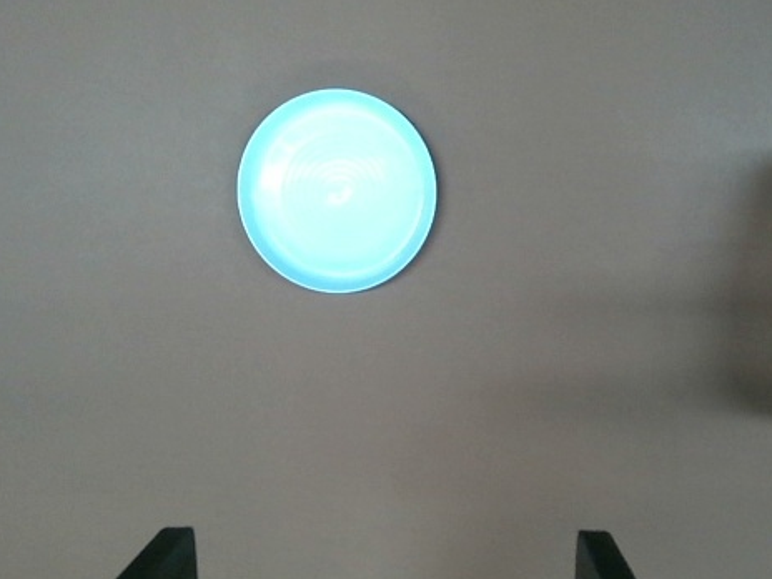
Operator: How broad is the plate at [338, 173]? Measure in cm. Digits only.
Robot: 18.2
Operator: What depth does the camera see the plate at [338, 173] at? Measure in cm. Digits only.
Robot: 60.1
